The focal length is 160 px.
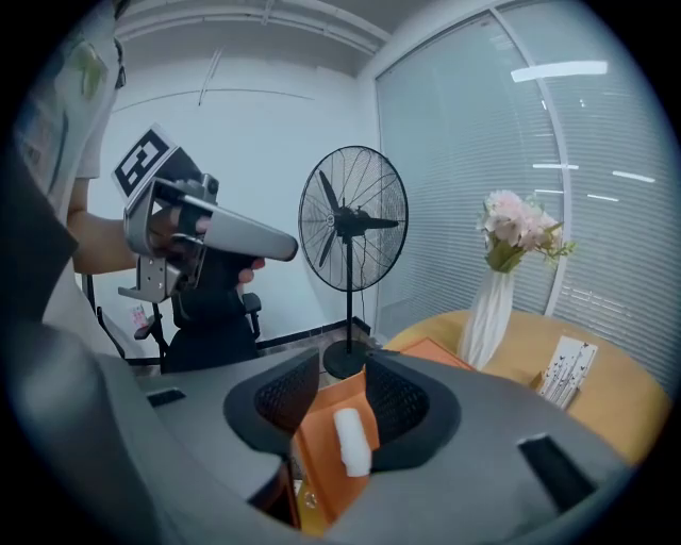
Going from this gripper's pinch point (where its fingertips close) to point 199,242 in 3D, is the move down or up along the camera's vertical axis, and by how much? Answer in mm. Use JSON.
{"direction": "up", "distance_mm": 76}

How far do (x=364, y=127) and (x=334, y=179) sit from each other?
86.0cm

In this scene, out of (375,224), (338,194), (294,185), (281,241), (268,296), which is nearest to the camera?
(281,241)

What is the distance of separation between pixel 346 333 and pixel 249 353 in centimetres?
100.8

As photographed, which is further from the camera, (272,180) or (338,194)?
(272,180)

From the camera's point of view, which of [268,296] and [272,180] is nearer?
[272,180]

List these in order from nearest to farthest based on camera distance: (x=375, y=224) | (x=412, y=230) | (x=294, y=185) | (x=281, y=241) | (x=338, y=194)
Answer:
(x=281, y=241) → (x=375, y=224) → (x=338, y=194) → (x=412, y=230) → (x=294, y=185)

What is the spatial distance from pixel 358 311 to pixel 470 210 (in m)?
1.270

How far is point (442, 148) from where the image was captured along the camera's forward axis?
0.656 meters

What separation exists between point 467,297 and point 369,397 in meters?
0.853

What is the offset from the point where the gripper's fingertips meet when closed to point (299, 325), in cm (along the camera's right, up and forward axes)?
(-37.3, -45.4, 130.9)

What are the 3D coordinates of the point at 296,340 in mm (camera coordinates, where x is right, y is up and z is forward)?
(-422, -665, 1429)

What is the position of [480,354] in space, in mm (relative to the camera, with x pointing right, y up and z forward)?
(237, -143, 201)

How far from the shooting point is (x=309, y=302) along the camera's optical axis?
1.398 metres

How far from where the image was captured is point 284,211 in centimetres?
109.9

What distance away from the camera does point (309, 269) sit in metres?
1.320

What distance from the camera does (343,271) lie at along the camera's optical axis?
96.3 cm

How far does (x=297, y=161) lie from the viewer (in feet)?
3.400

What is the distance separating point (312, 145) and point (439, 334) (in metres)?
1.407

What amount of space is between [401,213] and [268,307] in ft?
3.915

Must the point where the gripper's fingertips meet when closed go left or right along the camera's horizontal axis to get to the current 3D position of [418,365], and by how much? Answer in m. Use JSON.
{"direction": "right", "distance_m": 0.048}

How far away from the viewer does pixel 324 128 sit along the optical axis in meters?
1.038

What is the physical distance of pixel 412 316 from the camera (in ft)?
3.356

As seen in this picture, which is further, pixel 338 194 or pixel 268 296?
pixel 268 296

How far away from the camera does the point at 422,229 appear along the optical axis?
0.876 meters

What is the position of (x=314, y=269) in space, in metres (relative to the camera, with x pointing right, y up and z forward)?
(-0.175, 0.004, 1.063)

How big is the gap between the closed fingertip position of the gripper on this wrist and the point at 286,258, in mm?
83
